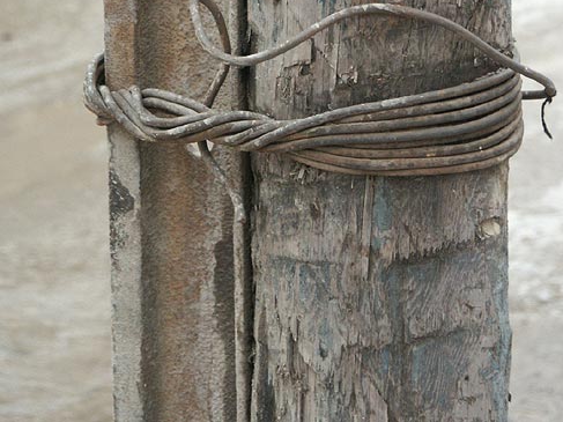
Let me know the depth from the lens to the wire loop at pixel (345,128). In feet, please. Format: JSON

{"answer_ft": 4.2}

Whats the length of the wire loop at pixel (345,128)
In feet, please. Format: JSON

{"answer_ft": 1.1}

